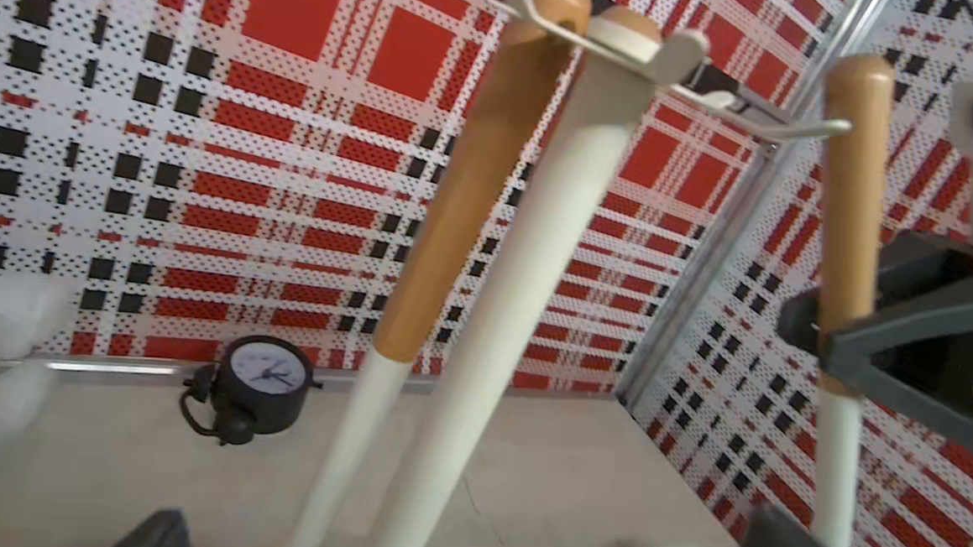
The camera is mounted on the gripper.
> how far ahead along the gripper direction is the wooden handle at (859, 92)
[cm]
Roughly 12.7 cm ahead of the tips.
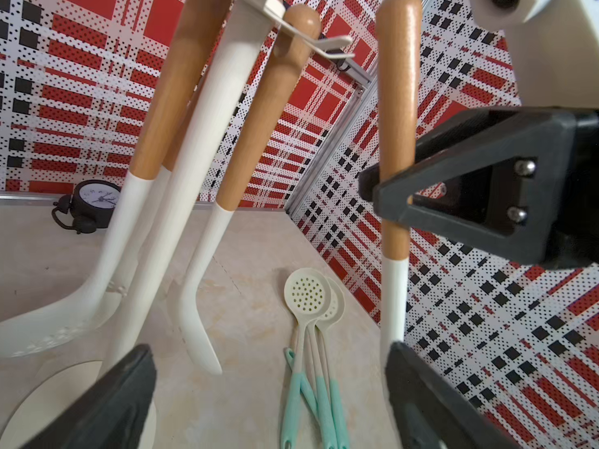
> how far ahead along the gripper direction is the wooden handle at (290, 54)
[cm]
Roughly 10.8 cm ahead of the tips.
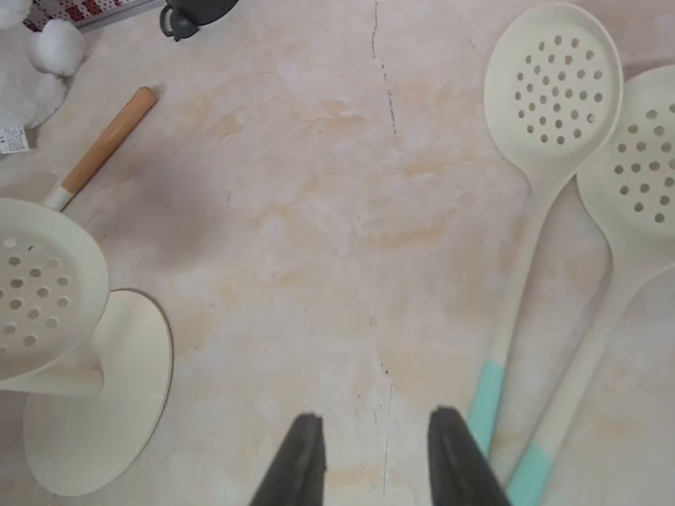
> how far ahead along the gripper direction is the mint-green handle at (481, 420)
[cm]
Roughly 12.0 cm ahead of the tips.
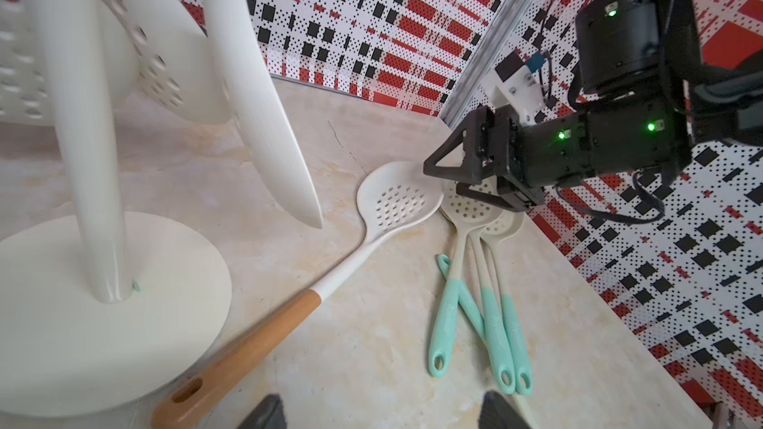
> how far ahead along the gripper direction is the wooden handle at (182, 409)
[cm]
Roughly 4.7 cm ahead of the tips.
